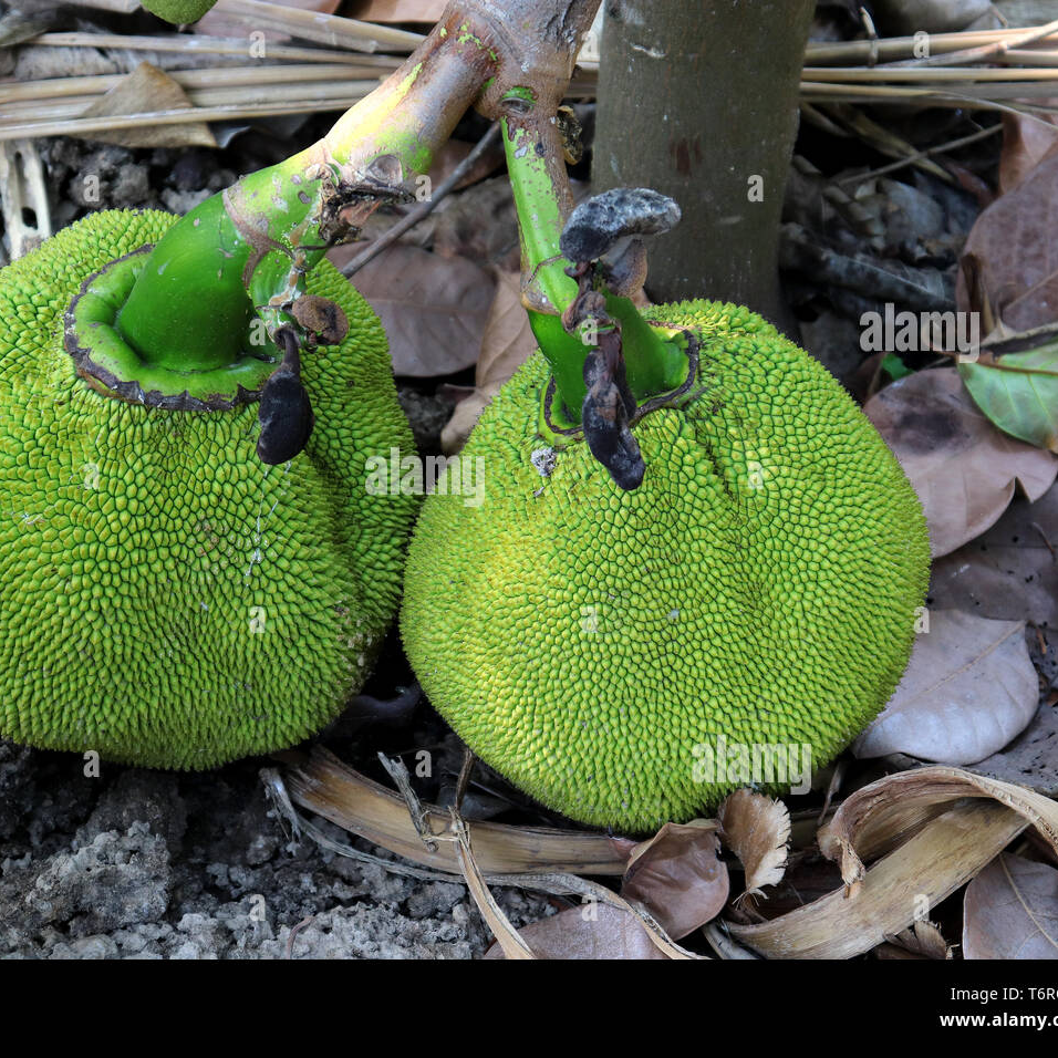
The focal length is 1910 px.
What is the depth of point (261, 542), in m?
0.834
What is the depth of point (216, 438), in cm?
82.7
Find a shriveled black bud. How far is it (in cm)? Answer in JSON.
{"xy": [611, 415], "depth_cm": 73.5}
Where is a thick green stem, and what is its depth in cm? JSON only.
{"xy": [294, 220], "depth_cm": 77.8}
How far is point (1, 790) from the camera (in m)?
0.905
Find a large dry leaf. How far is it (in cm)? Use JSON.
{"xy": [404, 838], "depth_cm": 90.8}
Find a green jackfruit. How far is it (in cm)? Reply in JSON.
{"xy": [135, 531], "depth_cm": 82.1}
